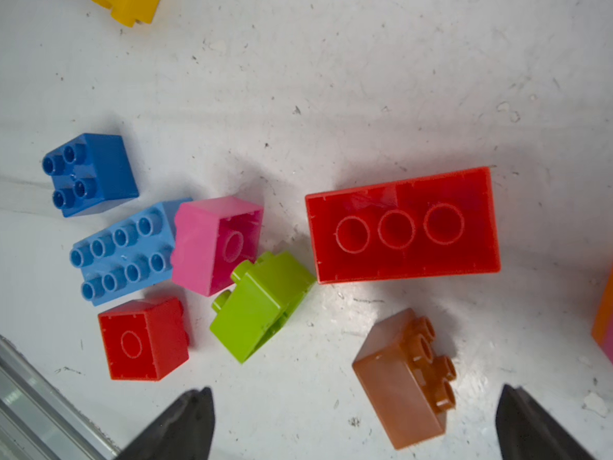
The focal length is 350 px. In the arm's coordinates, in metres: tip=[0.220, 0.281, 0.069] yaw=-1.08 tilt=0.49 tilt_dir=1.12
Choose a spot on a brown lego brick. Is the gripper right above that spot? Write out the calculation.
Brown lego brick: at (407, 377)
Where the gripper would land: (377, 366)
Gap right in the image ≈ 0.010 m
Gap up in the image ≈ -0.002 m
Image right, in the arm's axes = (cos(yaw), sin(yaw)) = (cos(-1.08), sin(-1.08)) = (0.471, -0.882)
Image up, in the arm's axes = (-sin(yaw), cos(yaw)) = (0.882, 0.471)
Move = gap right × image right + gap up × image up = 0.010 × (0.471, -0.882) + (-0.002) × (0.882, 0.471) = (0.003, -0.010) m
New position = tip + move = (0.220, 0.281) + (0.003, -0.010) = (0.223, 0.271) m
Length of the move = √(0.003² + (-0.010)²) = 0.010 m
Lined up (within 0.02 m)? 0.010 < 0.02, so yes
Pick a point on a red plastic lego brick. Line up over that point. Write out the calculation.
Red plastic lego brick: at (411, 228)
Where the gripper would land: (377, 366)
Gap right in the image ≈ 0.009 m
Gap up in the image ≈ 0.043 m
Image right, in the arm's axes = (cos(yaw), sin(yaw)) = (cos(-1.08), sin(-1.08)) = (0.471, -0.882)
Image up, in the arm's axes = (-sin(yaw), cos(yaw)) = (0.882, 0.471)
Move = gap right × image right + gap up × image up = 0.009 × (0.471, -0.882) + 0.043 × (0.882, 0.471) = (0.042, 0.012) m
New position = tip + move = (0.220, 0.281) + (0.042, 0.012) = (0.262, 0.293) m
Length of the move = √(0.042² + 0.012²) = 0.044 m
Lined up before moving (within 0.02 m)? 0.044 ≥ 0.02, so no
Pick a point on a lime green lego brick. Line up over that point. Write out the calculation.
Lime green lego brick: at (255, 310)
Where the gripper would land: (377, 366)
Gap right in the image ≈ -0.046 m
Gap up in the image ≈ 0.013 m
Image right, in the arm's axes = (cos(yaw), sin(yaw)) = (cos(-1.08), sin(-1.08)) = (0.471, -0.882)
Image up, in the arm's axes = (-sin(yaw), cos(yaw)) = (0.882, 0.471)
Move = gap right × image right + gap up × image up = -0.046 × (0.471, -0.882) + 0.013 × (0.882, 0.471) = (-0.010, 0.047) m
New position = tip + move = (0.220, 0.281) + (-0.010, 0.047) = (0.210, 0.328) m
Length of the move = √((-0.010)² + 0.047²) = 0.048 m
Lined up before moving (within 0.02 m)? 0.048 ≥ 0.02, so no
